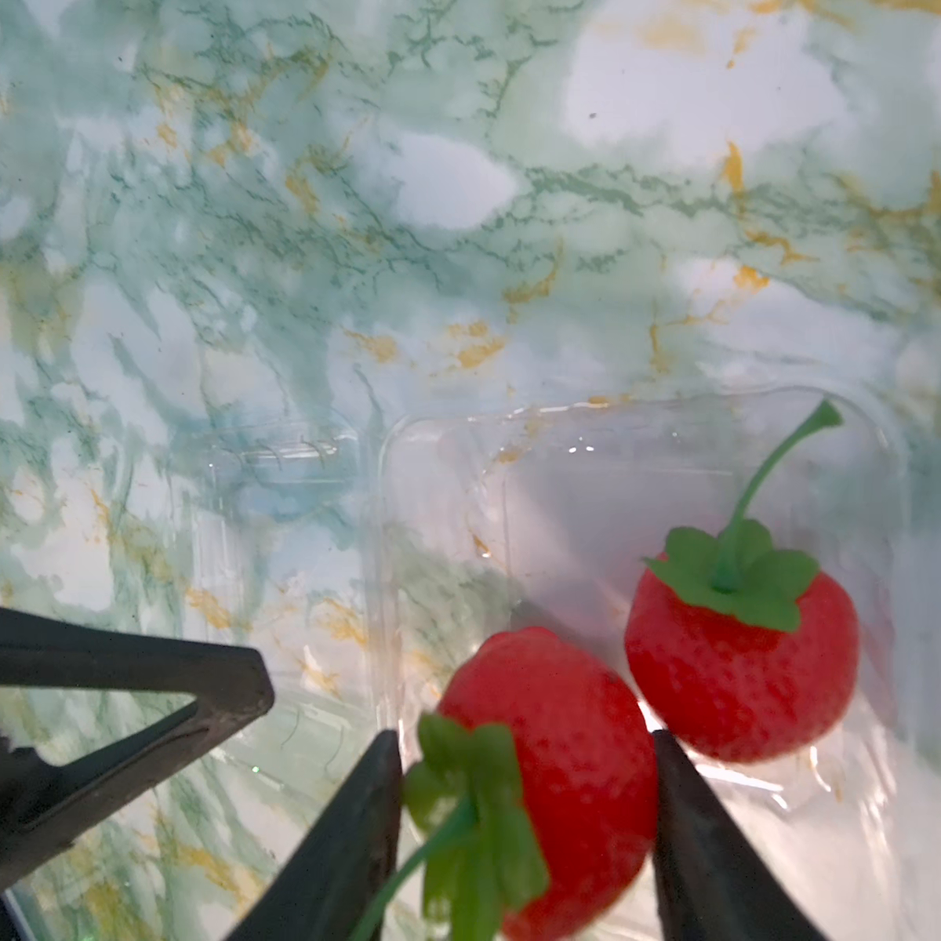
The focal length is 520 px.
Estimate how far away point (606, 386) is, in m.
0.125
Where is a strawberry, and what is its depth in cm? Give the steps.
Pixel: (529, 792)
Endpoints: (409, 772), (651, 848)
Apparent span = √((651 − 409)² + (848 − 772)²) = 254 px
Physical span ≈ 4.0 cm
Distance = focal length × physical span / apparent span = 520 × 4.0 / 254 = 8.2 cm
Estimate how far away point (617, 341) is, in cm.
12.4
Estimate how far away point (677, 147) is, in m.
0.116
